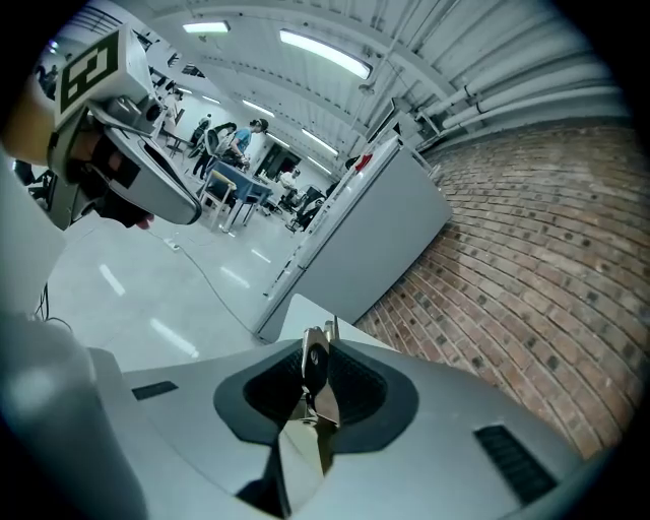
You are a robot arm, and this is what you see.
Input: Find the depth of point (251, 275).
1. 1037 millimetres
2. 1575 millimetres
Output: 2
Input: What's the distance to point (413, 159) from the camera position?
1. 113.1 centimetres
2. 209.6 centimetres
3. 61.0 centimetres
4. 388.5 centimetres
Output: 3
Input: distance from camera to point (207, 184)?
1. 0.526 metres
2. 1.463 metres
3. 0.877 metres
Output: 2
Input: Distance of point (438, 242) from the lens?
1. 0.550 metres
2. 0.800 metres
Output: 2
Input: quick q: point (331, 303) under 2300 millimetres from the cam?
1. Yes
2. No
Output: 1
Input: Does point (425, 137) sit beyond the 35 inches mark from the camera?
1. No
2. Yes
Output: 2
